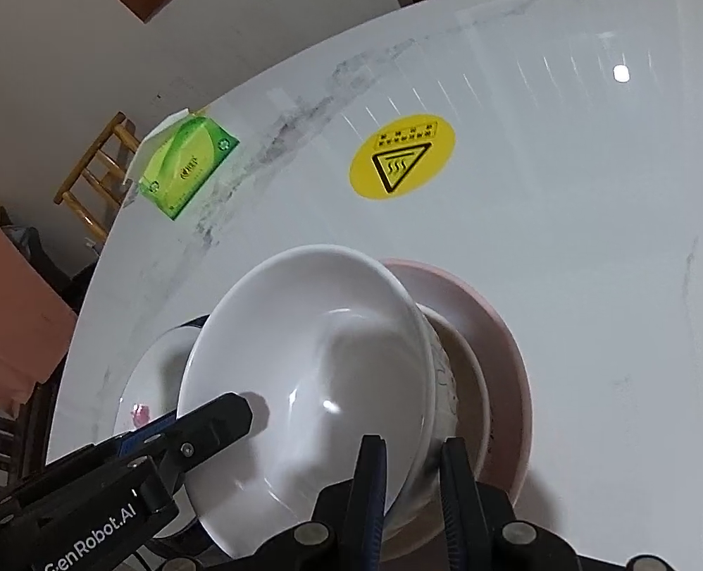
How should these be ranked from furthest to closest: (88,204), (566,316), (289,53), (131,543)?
1. (88,204)
2. (289,53)
3. (566,316)
4. (131,543)

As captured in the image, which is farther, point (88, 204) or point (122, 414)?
point (88, 204)

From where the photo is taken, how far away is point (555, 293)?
8.95 inches

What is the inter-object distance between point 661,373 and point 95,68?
5.424ft

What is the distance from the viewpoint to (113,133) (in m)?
1.315

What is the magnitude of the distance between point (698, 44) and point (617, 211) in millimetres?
221

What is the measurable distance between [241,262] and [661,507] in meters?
0.384

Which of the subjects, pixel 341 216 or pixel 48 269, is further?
pixel 48 269

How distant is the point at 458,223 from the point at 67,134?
177.7 cm

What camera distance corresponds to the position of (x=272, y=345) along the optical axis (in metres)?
0.182

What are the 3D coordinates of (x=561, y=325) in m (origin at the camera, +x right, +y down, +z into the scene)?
(0.115, 0.020, 0.217)

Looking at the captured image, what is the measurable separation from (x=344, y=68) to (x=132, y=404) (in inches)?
17.55

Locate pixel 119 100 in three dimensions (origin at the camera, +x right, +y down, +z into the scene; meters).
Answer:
(-0.841, -0.677, 1.294)

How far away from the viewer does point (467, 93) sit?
1.158 feet

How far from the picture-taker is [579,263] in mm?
227

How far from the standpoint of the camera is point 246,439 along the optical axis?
0.178m

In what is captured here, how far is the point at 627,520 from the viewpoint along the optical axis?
15.1cm

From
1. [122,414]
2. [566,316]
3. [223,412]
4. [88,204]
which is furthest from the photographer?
[88,204]

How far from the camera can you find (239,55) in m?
1.158

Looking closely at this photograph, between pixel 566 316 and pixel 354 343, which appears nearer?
pixel 354 343

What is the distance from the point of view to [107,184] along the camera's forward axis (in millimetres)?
1398

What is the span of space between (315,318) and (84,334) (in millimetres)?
589

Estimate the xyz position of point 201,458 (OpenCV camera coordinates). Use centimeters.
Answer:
(-5.7, 6.1, 14.4)
